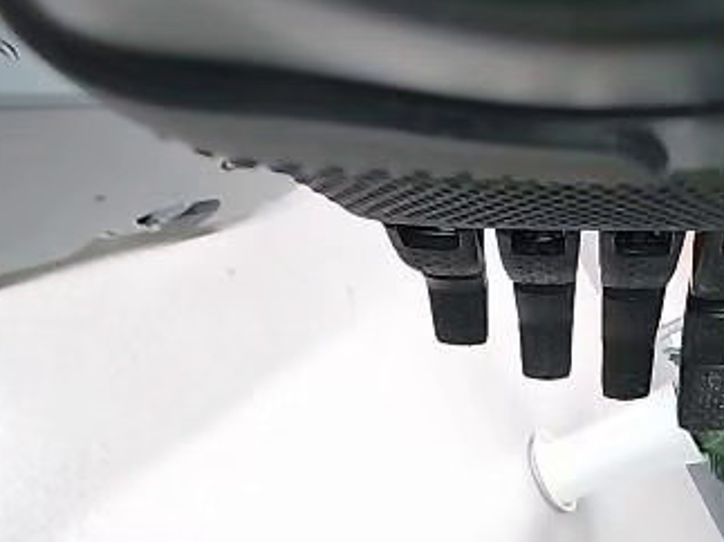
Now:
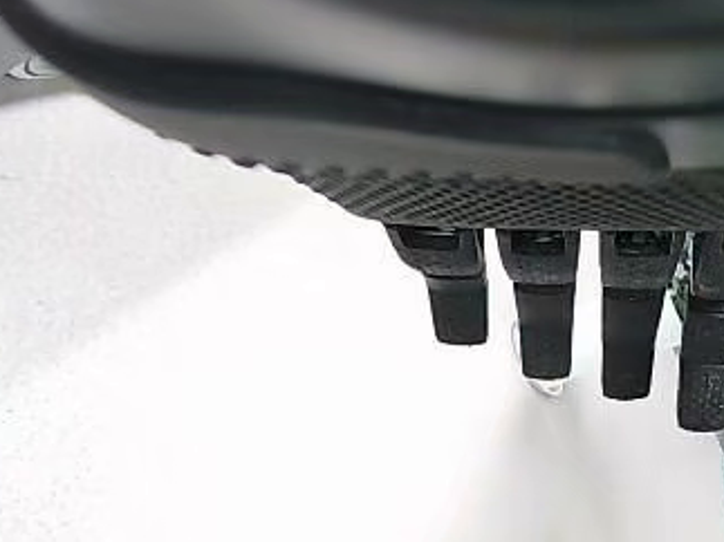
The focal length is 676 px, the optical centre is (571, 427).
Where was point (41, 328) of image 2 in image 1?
[99, 466]
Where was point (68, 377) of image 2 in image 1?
[119, 512]
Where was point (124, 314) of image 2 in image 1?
[174, 450]
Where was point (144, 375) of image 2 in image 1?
[188, 507]
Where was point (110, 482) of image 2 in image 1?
out of view
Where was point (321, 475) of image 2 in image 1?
out of view
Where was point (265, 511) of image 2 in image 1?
out of view
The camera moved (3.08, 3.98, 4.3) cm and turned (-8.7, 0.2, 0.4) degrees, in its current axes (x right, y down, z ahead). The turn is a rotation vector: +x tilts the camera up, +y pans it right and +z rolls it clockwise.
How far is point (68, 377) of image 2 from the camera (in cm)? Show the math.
In image 1: (119, 512)
Lens distortion: small
With the camera's turn undone = (119, 512) rotated by (8.7, -0.2, -0.4) degrees = (119, 412)
Shift in x = 119 - 68 = 51 px
Pixels from centre = 119 - 571 = -452 px
Depth = (focal length × move right - pixels from centre × move ahead) / shift = (676 × 3.08 - (-452) × 4.3) / 51 = (2082.08 - (-1943.6)) / 51 = 4025.68 / 51 = 78.9 cm
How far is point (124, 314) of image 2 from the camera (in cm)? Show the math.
In image 1: (174, 450)
Lens distortion: small
With the camera's turn undone = (174, 450) rotated by (8.7, -0.2, -0.4) degrees = (168, 350)
Shift in x = 168 - 124 = 44 px
Pixels from centre = 168 - 571 = -403 px
Depth = (focal length × move right - pixels from centre × move ahead) / shift = (676 × 3.08 - (-403) × 4.3) / 44 = (2082.08 - (-1732.9)) / 44 = 3814.98 / 44 = 86.7 cm
